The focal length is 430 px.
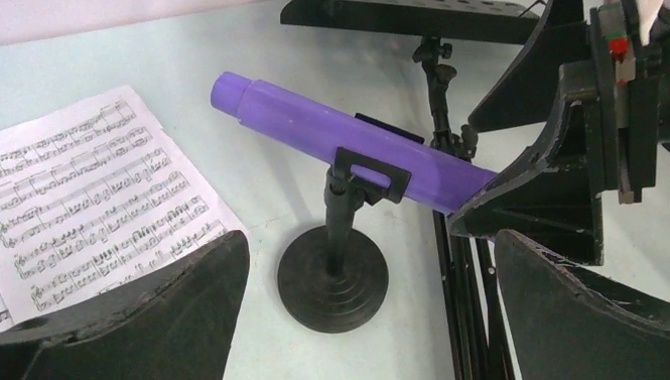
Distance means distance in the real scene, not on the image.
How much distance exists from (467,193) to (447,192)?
12mm

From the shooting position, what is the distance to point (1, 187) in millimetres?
489

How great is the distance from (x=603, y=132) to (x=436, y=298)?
12.67 inches

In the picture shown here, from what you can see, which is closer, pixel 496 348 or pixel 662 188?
pixel 496 348

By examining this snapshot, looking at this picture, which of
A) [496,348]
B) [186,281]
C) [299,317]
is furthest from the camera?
[299,317]

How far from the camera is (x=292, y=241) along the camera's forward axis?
47.0cm

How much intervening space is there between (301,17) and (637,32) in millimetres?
409

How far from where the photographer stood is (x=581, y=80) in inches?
5.66

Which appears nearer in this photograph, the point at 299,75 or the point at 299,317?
the point at 299,317

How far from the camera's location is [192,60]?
61.7cm

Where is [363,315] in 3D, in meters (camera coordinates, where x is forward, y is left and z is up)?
(0.416, -0.028, -0.121)

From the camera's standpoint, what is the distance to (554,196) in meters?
0.189

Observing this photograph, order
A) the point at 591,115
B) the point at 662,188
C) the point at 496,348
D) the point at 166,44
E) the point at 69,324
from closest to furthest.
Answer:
the point at 69,324 < the point at 591,115 < the point at 496,348 < the point at 662,188 < the point at 166,44

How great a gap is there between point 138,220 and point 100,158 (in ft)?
0.327

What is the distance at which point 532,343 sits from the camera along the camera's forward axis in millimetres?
110

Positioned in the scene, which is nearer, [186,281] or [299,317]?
[186,281]

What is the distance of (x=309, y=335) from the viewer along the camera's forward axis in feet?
1.364

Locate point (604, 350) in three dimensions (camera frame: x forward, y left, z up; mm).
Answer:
(75, -49, -29)

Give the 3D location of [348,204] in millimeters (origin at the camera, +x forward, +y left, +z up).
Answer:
(311, -10, -10)

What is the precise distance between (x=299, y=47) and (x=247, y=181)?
9.74 inches

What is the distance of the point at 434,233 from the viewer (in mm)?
481

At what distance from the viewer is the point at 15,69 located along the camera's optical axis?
0.591 metres

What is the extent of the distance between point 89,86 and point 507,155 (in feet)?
1.796
